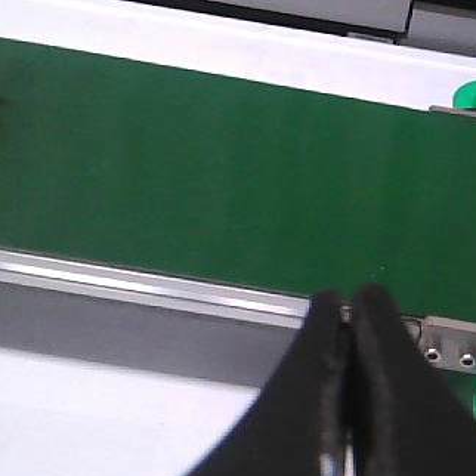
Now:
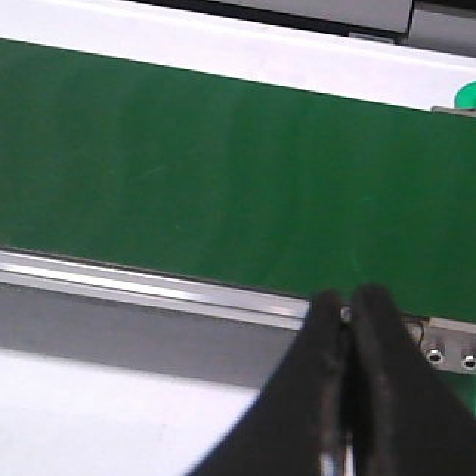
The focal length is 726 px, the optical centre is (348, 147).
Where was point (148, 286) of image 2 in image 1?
[152, 286]
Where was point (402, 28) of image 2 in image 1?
[401, 28]
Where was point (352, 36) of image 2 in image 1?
[351, 35]
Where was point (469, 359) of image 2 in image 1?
[466, 358]
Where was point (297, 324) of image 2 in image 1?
[299, 323]
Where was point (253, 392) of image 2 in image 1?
[254, 391]
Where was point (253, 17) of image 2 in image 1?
[252, 16]
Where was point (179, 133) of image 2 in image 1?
[179, 133]
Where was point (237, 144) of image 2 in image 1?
[237, 144]
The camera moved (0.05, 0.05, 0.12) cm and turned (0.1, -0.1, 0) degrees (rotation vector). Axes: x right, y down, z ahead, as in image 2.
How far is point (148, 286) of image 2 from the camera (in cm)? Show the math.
Same point in image 1: (152, 286)
Lens distortion: small
With the camera's turn undone = (152, 286) rotated by (-0.1, 0.1, 0) degrees = (153, 287)
Shift in x = 153 - 148 = 5 px, too small to triangulate
Depth ≈ 30.8 cm
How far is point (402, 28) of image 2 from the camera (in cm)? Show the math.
Same point in image 1: (401, 28)
Lens distortion: small
With the camera's turn undone = (401, 28) rotated by (-0.1, 0.1, 0) degrees = (402, 29)
Shift in y = 29 - 28 = 1 px, too small to triangulate
Depth ≈ 60.6 cm
